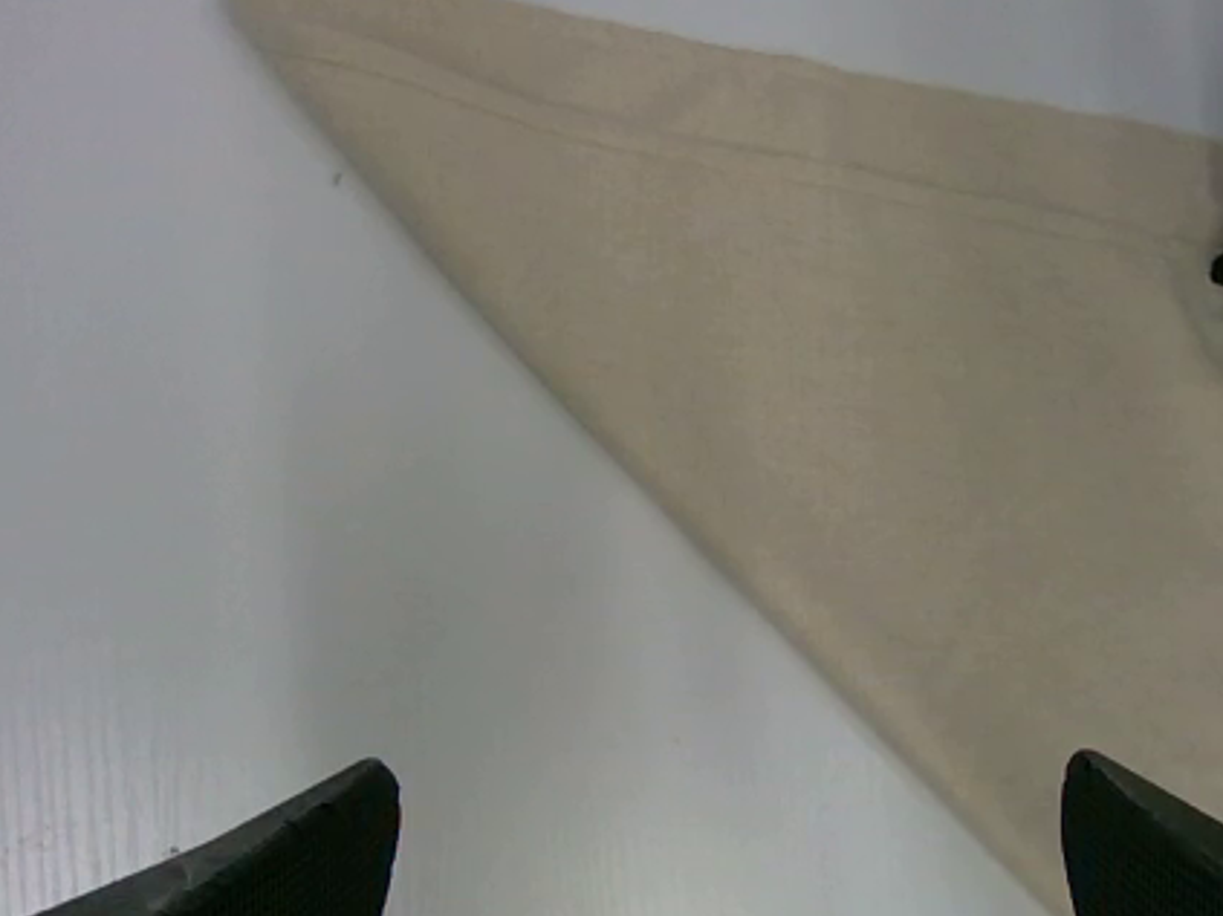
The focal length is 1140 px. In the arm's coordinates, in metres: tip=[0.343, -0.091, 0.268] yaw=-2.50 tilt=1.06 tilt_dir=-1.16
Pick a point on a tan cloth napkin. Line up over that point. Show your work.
Tan cloth napkin: at (903, 339)
Where the gripper would land: (442, 776)
Offset right in the picture ≈ 0.180 m
Offset up in the picture ≈ 0.180 m
Picture right, in the arm's axes = (cos(yaw), sin(yaw)) = (cos(-2.50), sin(-2.50)) = (-0.801, -0.598)
Picture up, in the arm's axes = (-sin(yaw), cos(yaw)) = (0.598, -0.801)
Move = offset right × picture right + offset up × picture up = 0.180 × (-0.801, -0.598) + 0.180 × (0.598, -0.801) = (-0.037, -0.252) m
Goal = tip + move = (0.343, -0.091) + (-0.037, -0.252) = (0.306, -0.343) m
Length of the move = √((-0.037)² + (-0.252)²) = 0.255 m
Lined up to begin with (within 0.02 m)? 0.255 ≥ 0.02, so no
